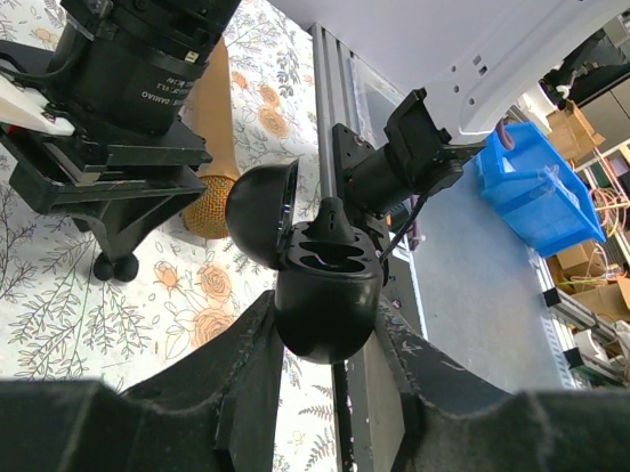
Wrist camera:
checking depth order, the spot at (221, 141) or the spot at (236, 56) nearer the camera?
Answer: Should be the spot at (221, 141).
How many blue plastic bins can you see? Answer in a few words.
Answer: One blue bin
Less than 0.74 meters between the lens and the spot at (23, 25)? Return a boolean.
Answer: True
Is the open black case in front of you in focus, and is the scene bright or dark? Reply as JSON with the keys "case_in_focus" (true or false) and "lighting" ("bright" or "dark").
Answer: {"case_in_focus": true, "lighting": "bright"}
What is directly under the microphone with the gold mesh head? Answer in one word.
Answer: Tablecloth
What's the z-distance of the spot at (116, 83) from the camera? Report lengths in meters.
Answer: 0.205 meters, roughly.
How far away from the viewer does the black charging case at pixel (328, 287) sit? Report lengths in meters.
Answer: That's 0.102 meters.
